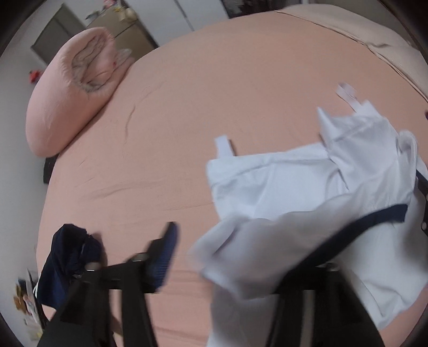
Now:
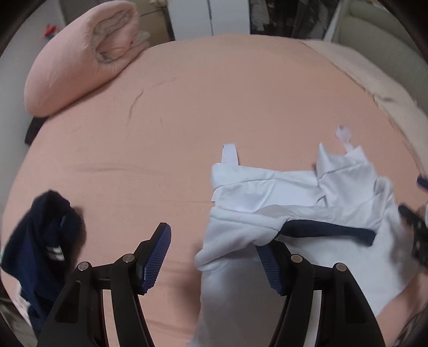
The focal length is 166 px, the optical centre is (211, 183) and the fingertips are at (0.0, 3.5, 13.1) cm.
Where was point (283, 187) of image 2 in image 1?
[285, 170]
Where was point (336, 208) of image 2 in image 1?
[360, 191]
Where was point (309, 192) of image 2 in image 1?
[318, 169]
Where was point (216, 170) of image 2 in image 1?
[211, 168]
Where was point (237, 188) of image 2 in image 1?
[233, 183]
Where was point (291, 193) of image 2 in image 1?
[296, 175]
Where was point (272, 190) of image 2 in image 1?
[274, 177]
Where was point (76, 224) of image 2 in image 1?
[95, 249]
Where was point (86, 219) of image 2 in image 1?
[104, 243]
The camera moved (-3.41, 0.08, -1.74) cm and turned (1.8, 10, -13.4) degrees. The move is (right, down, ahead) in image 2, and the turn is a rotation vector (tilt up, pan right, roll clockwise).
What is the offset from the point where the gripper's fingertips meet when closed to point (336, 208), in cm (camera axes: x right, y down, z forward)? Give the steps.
Same point in image 1: (360, 191)
Lens distortion: too large to triangulate
Depth ≈ 15.1 cm
Right of the camera ≈ 14.5 cm
Down from the camera ≈ 2.9 cm
From the fingertips = (right, down, depth) − fingertips = (14.5, 2.9, 15.1) − (0.0, 3.5, 13.1) = (14.5, -0.6, 2.0) cm
Is that point where the fingertips would close? no
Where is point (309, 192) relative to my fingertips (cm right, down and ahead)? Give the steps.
Same point in image 1: (318, 169)
Lens distortion: large, but it has little effect on this depth
Without the rotation = (318, 169) rotated by (-1.8, -10, 13.4) degrees = (281, 195)
Parallax in x = 281 − 309 = -28 px
Pixels from centre = 281 − 211 = 70 px
Depth = (focal length × move right − pixels from centre × move ahead) / parallax = (166 × (-3.41) − 70 × (-1.74)) / (-28) = (-566.06 − (-121.8)) / (-28) = -444.26 / (-28) = 15.9 cm
Right of the camera ≈ 10.8 cm
Down from the camera ≈ 0.9 cm
From the fingertips = (right, down, depth) − fingertips = (10.8, 0.9, 15.9) − (0.0, 3.5, 13.1) = (10.8, -2.6, 2.8) cm
Is that point where the fingertips would close? no
